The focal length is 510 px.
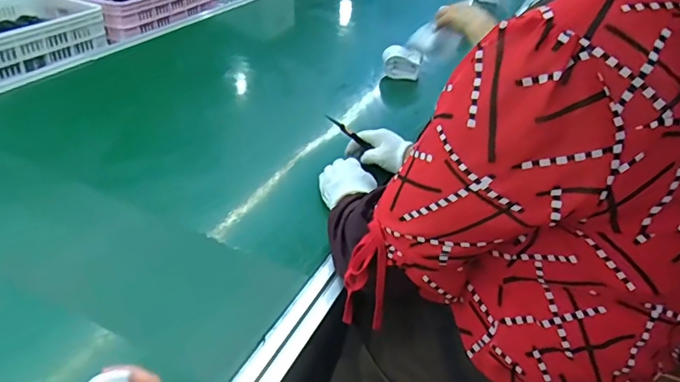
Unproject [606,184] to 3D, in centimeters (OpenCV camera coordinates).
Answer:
(19.2, -0.5, 36.8)

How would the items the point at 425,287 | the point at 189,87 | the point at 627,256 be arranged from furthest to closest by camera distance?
the point at 189,87, the point at 425,287, the point at 627,256

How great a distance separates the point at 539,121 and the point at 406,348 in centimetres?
32.1

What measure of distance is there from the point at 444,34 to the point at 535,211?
28.38 inches

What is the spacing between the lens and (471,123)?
0.39m

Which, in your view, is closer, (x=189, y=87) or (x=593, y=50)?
(x=593, y=50)

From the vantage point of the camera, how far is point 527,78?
0.36 metres

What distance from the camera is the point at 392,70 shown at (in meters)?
1.23

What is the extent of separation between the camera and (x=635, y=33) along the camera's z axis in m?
0.35

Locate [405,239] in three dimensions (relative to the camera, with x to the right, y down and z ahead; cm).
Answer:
(6.0, 4.5, 47.2)

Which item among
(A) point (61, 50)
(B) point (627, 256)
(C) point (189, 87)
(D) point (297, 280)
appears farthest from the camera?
(A) point (61, 50)

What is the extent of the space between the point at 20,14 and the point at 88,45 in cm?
27.0

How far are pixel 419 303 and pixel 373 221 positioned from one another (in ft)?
0.42

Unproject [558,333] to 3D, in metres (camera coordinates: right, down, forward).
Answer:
(0.195, 0.127, 0.456)

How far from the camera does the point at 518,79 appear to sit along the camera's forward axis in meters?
0.36

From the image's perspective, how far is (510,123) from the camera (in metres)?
0.37

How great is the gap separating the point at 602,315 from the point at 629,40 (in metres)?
0.24

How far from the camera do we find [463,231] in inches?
17.01

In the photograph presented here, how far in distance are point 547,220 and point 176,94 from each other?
38.28 inches

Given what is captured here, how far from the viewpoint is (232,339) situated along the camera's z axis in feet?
2.11

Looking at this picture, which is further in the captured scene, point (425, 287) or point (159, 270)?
point (159, 270)

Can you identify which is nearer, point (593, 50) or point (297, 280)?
point (593, 50)

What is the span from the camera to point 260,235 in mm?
746
